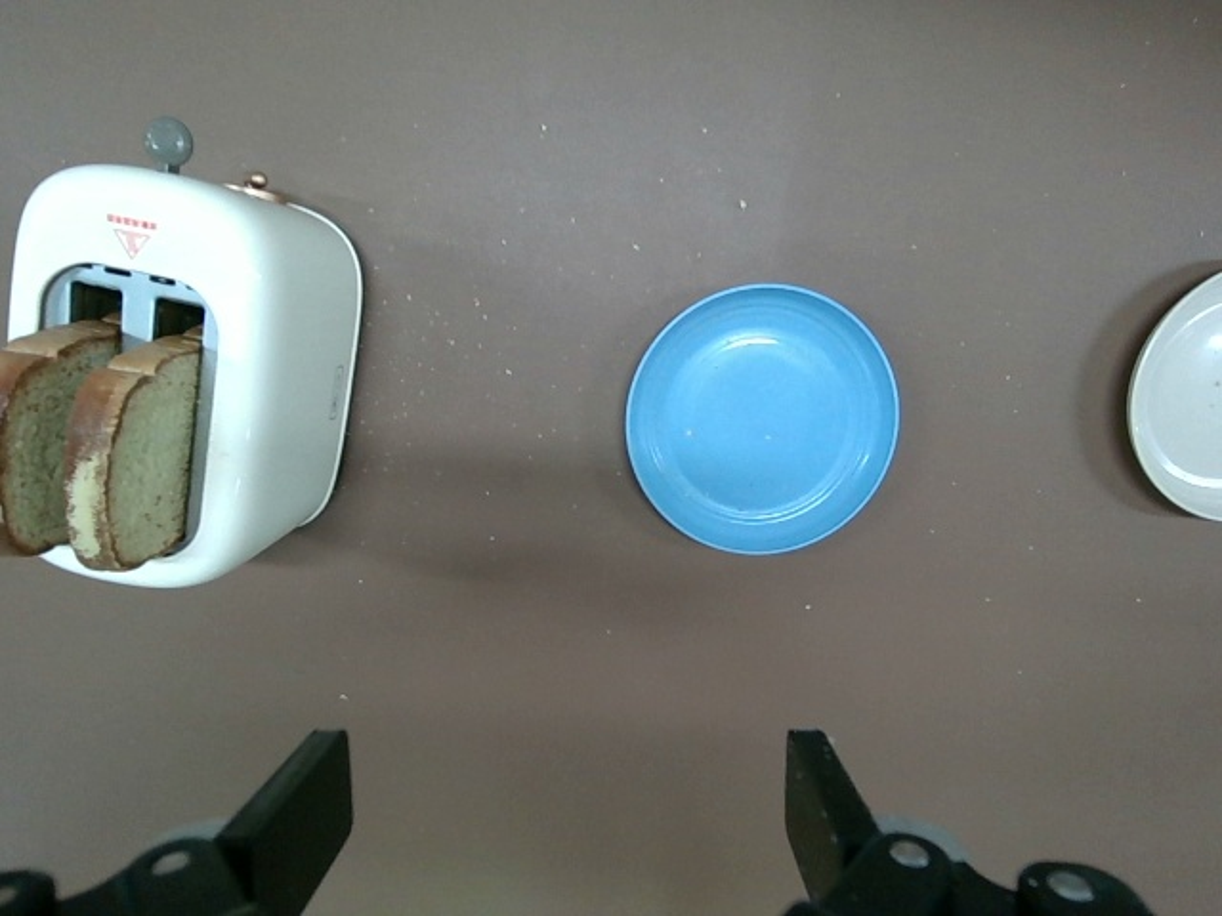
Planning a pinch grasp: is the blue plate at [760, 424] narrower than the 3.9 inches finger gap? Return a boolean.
False
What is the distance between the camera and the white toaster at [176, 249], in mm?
367
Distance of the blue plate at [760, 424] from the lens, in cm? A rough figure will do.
55
